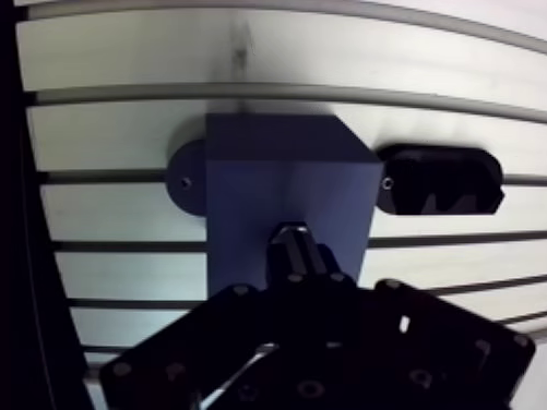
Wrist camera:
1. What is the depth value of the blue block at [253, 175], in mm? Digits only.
169
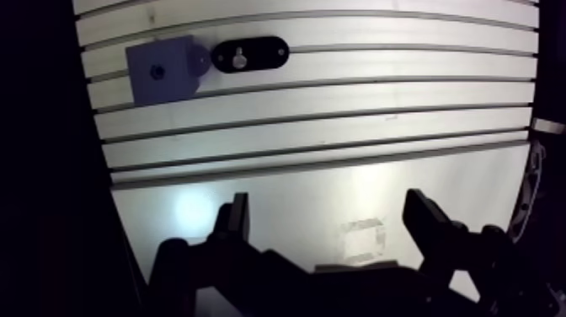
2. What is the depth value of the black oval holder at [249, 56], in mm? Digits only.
418
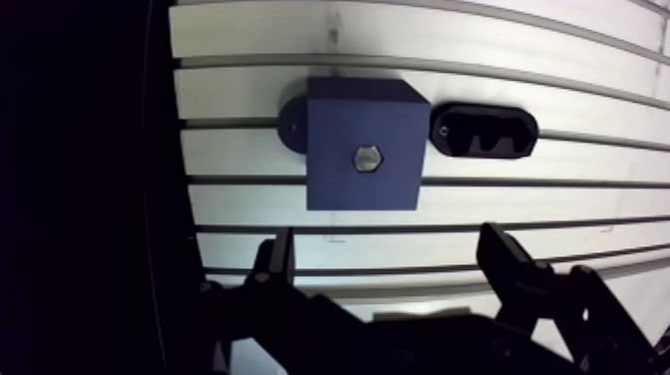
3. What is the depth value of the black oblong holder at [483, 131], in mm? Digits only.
272
